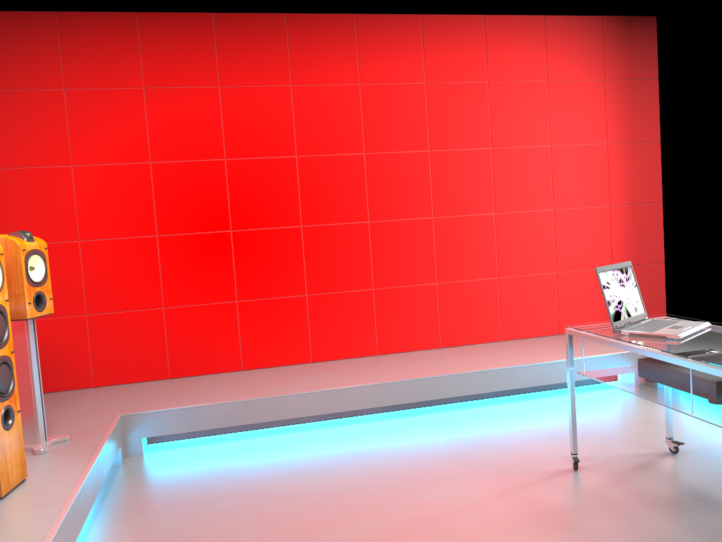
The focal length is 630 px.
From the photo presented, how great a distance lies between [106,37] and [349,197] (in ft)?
6.37

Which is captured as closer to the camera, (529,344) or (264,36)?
(264,36)

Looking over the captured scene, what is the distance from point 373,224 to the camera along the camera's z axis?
462cm

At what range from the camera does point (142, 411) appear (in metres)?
3.58

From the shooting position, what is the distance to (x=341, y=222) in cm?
457

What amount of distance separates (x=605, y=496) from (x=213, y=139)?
3250 millimetres

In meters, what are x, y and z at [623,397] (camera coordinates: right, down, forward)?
(1.70, 0.82, 4.06)

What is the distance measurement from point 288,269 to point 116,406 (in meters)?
1.46

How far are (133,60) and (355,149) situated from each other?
5.32 feet

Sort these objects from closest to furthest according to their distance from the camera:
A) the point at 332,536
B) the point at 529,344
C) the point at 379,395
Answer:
the point at 332,536
the point at 379,395
the point at 529,344

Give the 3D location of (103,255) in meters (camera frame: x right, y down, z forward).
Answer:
(-1.74, -0.11, 4.22)

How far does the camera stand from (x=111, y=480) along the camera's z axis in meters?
3.23

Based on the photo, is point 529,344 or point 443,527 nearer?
point 443,527

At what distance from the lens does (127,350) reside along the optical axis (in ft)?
14.1

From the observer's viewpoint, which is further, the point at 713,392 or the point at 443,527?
the point at 443,527

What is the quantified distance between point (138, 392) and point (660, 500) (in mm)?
3057

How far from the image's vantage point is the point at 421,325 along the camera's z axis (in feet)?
15.6

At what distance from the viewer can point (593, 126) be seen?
16.3ft

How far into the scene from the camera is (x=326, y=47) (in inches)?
176

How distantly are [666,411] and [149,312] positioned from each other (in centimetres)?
323

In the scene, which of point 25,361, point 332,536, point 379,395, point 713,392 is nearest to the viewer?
point 713,392

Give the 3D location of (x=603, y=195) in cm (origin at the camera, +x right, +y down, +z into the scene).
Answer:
(195, -60, 503)

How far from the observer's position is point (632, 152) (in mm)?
5064
